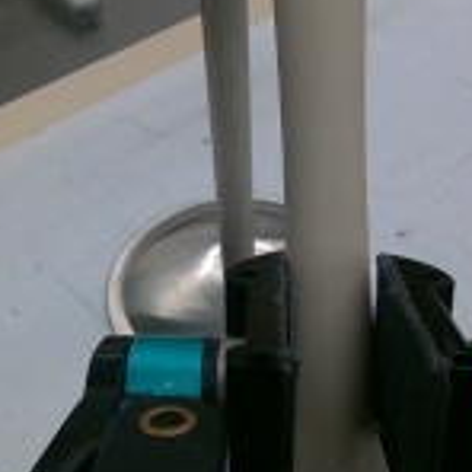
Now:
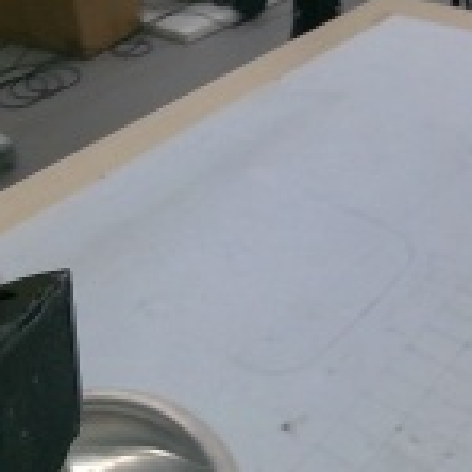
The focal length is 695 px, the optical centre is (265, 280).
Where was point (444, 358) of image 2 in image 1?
out of view
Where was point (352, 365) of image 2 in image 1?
[453, 196]
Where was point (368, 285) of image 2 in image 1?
[469, 139]
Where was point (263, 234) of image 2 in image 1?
[382, 91]
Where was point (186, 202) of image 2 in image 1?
hidden
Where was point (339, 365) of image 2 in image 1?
[443, 195]
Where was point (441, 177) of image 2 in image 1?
out of view
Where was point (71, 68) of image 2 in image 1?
out of view
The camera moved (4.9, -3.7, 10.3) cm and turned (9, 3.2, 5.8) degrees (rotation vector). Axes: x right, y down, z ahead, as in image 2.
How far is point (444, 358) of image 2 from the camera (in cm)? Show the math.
Match in image 1: out of view, so can't triangulate
Estimated depth ~ 35.3 cm
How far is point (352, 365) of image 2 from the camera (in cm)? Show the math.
Match in image 1: (453, 196)
Lens distortion: small
Without the rotation = (453, 196) rotated by (-9, -3.2, -5.8) degrees = (407, 290)
Parallax in y = 290 - 365 = -75 px
Pixels from centre = 290 - 280 = 10 px
Depth = (focal length * move down - pixels from centre * move ahead) / parallax = (695 * (-3.7) - 10 * 10.3) / (-75) = (-2571.5 - 103) / (-75) = -2674.5 / (-75) = 35.7 cm
